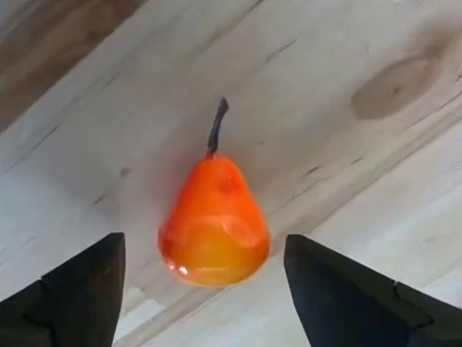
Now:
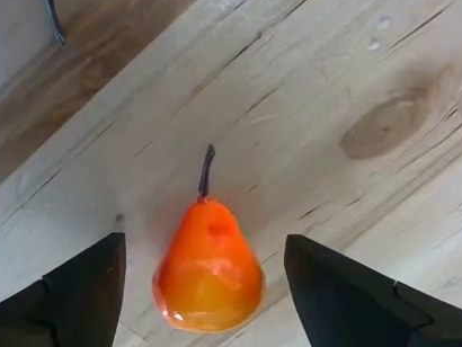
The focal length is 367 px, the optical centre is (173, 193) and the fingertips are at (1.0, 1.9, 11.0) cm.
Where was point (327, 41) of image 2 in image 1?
out of view
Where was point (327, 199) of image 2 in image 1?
[331, 158]
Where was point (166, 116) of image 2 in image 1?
[180, 65]
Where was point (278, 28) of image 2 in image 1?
out of view
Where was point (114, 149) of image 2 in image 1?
[123, 99]
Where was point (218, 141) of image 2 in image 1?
[231, 94]
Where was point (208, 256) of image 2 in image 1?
[215, 213]
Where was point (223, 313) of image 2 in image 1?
[228, 270]
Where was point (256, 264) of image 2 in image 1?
[262, 221]
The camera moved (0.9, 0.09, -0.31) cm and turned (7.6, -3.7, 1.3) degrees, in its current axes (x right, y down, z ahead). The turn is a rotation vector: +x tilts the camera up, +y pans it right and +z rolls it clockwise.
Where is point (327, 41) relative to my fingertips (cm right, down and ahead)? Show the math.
Match in image 1: out of view, so can't triangulate
Depth: about 9.8 cm
Right of the camera = (x - centre x) * depth / focal length = (327 - 173) * 9.8 / 367 = 4.1 cm
Down from the camera = (y - centre y) * depth / focal length = (41 - 193) * 9.8 / 367 = -4.1 cm
Offset = (right, down, depth) - fingertips = (4.1, -4.1, 9.8) - (1.0, 1.9, 11.0) = (3.1, -6.0, -1.2) cm
Is that point where the fingertips would close? no
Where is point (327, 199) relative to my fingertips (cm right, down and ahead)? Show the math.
Match in image 1: (331, 158)
Lens distortion: small
With the camera's turn undone = (331, 158) rotated by (-7.6, 3.7, -1.3) degrees = (359, 203)
Parallax in x = 359 - 327 = 32 px
Pixels from centre = 359 - 173 = 186 px
Depth = (focal length * move right - pixels from centre * move ahead) / parallax = (367 * 0.9 - 186 * (-0.31)) / 32 = (330.3 - (-57.66)) / 32 = 387.96 / 32 = 12.1 cm
Right of the camera = (x - centre x) * depth / focal length = (327 - 173) * 12.1 / 367 = 5.1 cm
Down from the camera = (y - centre y) * depth / focal length = (199 - 193) * 12.1 / 367 = 0.2 cm
Offset = (right, down, depth) - fingertips = (5.1, 0.2, 12.1) - (1.0, 1.9, 11.0) = (4.1, -1.7, 1.1) cm
Is that point where the fingertips would close? no
